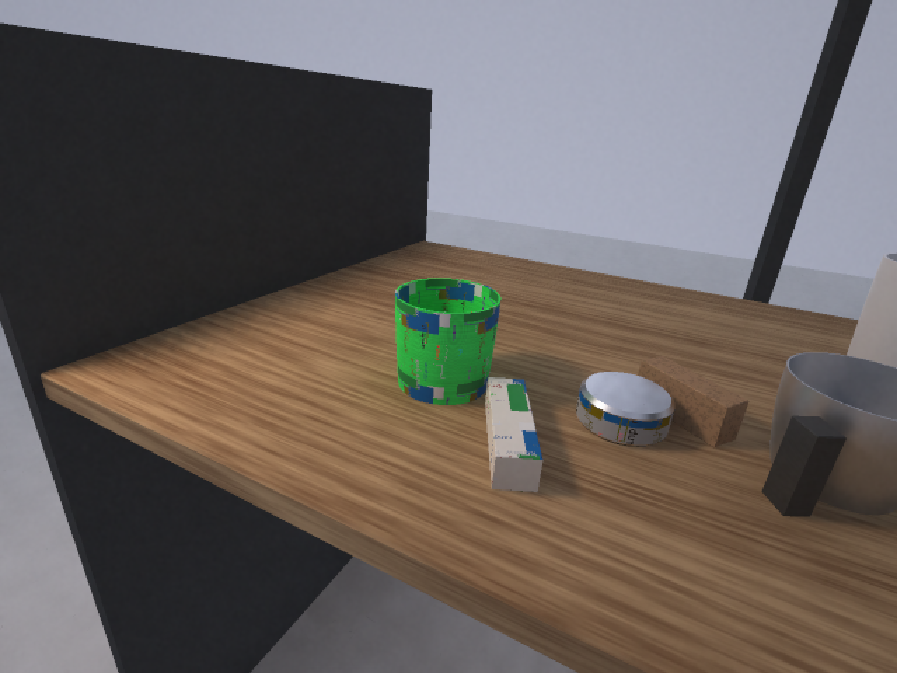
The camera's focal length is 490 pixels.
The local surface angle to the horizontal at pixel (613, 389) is 0 deg.
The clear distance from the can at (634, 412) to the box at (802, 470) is 8.2 centimeters.
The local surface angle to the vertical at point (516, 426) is 90 deg.
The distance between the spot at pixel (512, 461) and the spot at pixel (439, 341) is 13.6 centimeters.
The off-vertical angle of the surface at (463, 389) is 4 deg.
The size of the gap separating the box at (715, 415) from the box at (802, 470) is 5.7 centimeters.
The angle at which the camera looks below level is 24 deg.
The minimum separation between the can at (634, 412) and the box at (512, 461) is 5.2 centimeters.
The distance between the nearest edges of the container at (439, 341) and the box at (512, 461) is 1.1 centimeters.
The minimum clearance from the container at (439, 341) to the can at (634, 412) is 9.1 centimeters.
